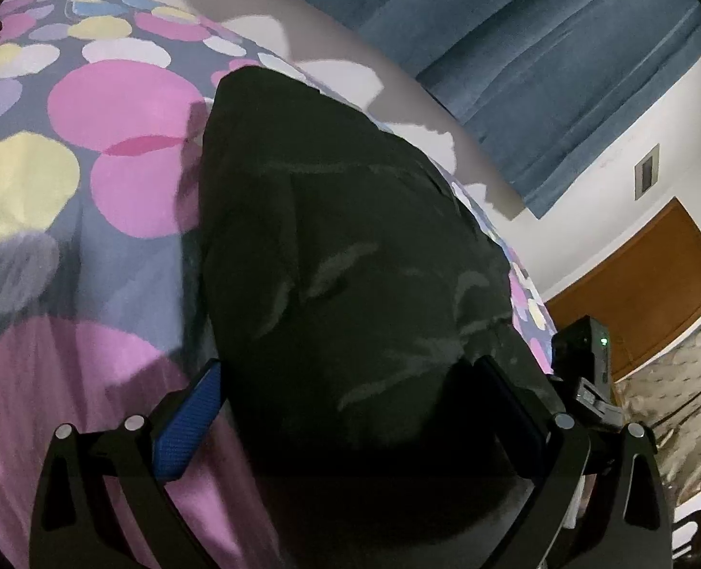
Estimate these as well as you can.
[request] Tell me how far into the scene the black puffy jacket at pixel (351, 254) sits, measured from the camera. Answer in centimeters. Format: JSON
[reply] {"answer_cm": 12}
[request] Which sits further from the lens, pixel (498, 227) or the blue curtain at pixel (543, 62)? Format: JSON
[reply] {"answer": "pixel (498, 227)"}
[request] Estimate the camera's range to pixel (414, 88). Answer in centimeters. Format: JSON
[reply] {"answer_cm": 65}
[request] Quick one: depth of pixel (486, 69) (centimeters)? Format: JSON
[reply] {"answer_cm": 50}
